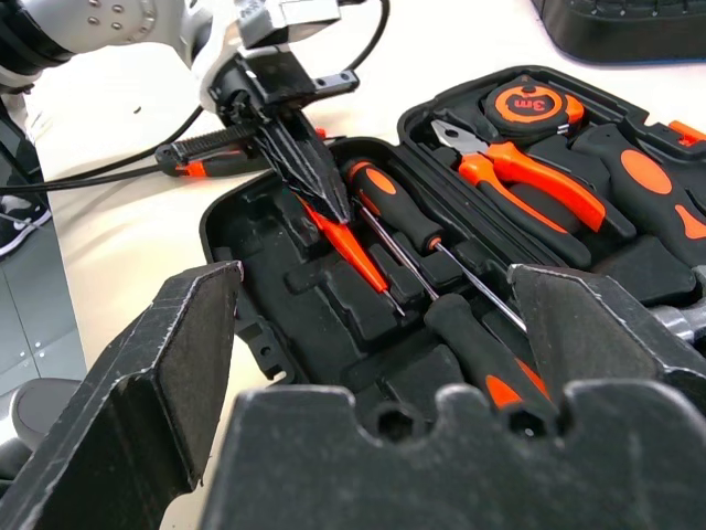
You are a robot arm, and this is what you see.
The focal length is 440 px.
distance camera point (472, 349)
Measure in cm. A rough figure will do.
Roughly 20 centimeters from the viewpoint.
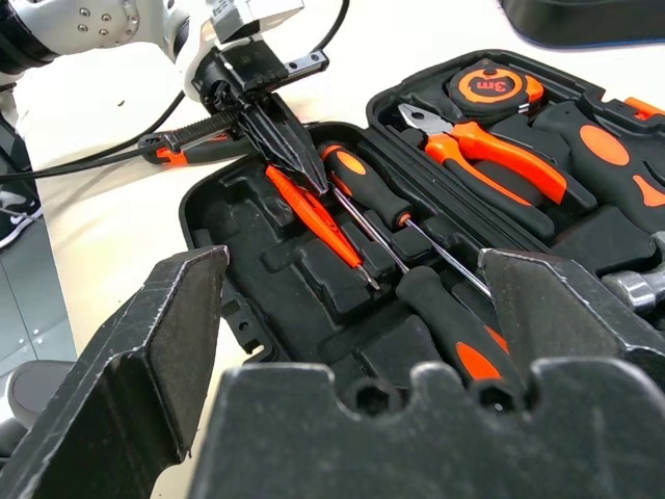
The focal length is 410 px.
distance camera point (107, 289)
Measure in cm. A rough figure will do.
Roughly 27 centimeters from the viewpoint.
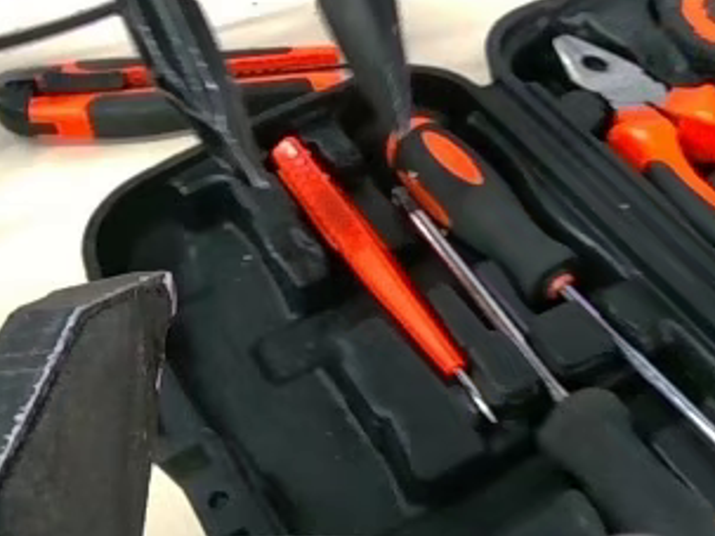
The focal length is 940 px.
distance camera point (277, 234)
Measure in cm. A rough figure will do.
Roughly 29 centimeters from the viewpoint.
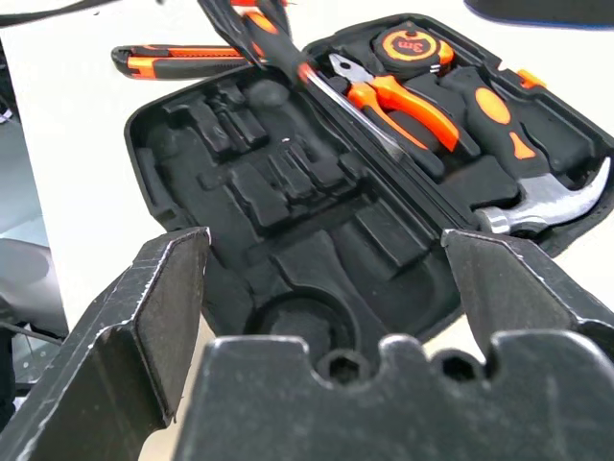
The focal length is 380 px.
distance camera point (534, 176)
Measure in cm. A rough figure will do.
Roughly 24 centimeters from the viewpoint.
